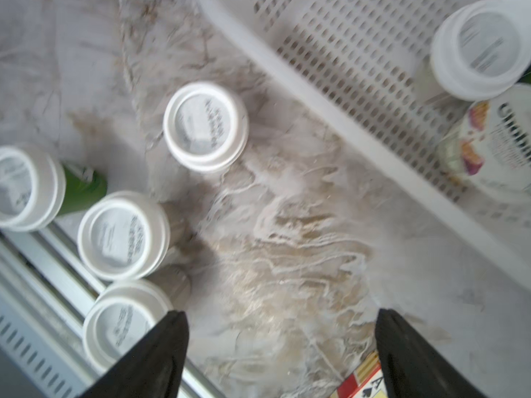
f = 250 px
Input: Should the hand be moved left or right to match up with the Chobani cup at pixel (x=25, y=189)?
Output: Left
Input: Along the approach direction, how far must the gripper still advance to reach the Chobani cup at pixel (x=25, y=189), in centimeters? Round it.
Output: Approx. 13cm
